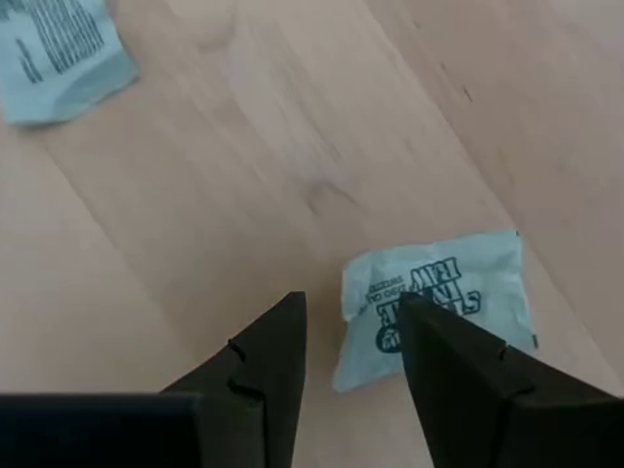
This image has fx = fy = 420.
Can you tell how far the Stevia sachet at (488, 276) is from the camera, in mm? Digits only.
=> 121
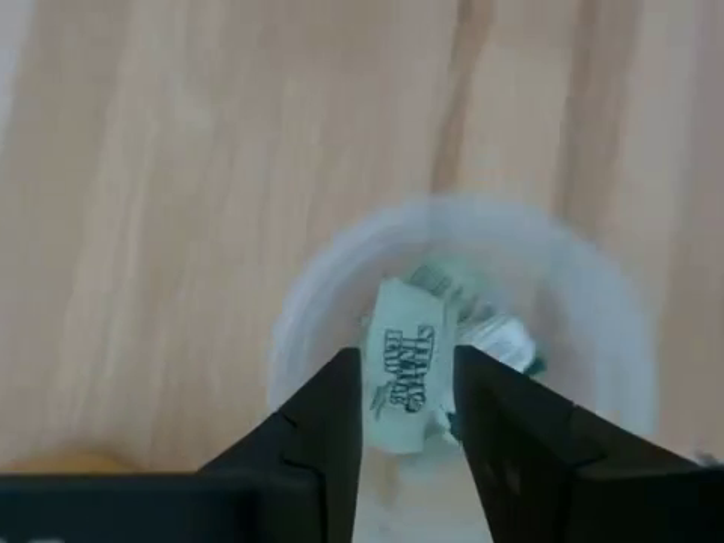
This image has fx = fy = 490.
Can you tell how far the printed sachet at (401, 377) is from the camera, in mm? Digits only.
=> 158
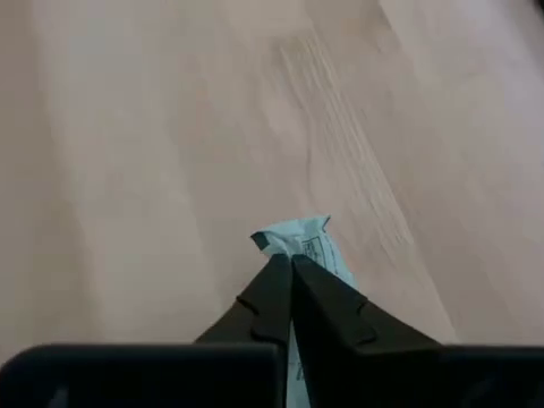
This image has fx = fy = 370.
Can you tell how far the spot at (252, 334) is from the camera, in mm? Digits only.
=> 61
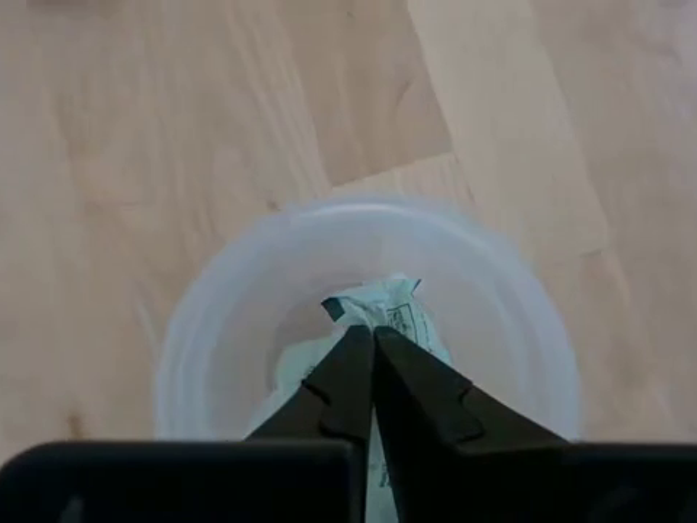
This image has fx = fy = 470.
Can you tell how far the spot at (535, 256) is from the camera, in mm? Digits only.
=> 179
